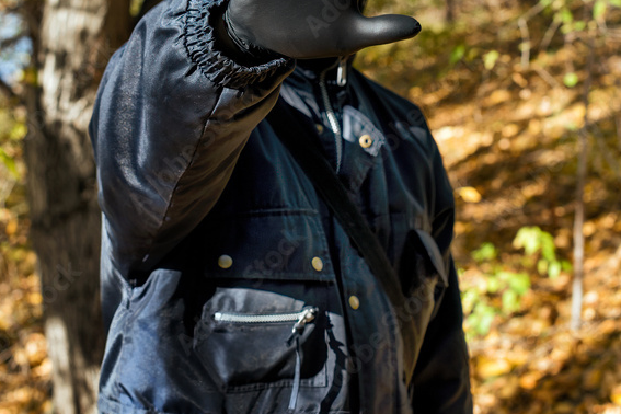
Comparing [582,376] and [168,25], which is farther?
[582,376]

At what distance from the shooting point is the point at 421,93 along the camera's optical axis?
1002 cm

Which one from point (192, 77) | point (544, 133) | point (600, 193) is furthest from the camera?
point (544, 133)

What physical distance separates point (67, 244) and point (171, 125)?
282 centimetres

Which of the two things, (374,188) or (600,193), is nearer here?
(374,188)

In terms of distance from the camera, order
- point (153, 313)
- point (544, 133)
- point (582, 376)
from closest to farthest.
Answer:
point (153, 313) < point (582, 376) < point (544, 133)

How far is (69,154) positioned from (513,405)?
9.41 feet

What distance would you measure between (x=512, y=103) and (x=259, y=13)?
8.33 meters

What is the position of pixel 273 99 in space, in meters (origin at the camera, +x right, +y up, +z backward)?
(-0.06, 0.17, -1.10)

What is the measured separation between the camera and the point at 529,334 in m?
4.97

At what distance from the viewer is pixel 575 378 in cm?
443

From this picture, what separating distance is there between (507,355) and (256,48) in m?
4.15

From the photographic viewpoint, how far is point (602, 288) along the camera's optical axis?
5.20 meters

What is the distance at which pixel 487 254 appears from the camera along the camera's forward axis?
3671mm

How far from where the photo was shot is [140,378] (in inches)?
51.4

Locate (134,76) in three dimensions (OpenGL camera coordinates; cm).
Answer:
(-27, 20, -109)

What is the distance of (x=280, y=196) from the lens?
1347mm

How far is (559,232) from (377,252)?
4.91 meters

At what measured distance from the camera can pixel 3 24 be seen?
176 inches

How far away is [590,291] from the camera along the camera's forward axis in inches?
205

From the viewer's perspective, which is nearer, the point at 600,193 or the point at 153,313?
the point at 153,313

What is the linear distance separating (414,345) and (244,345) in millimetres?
468

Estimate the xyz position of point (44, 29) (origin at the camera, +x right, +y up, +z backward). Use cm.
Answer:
(-127, 85, -339)
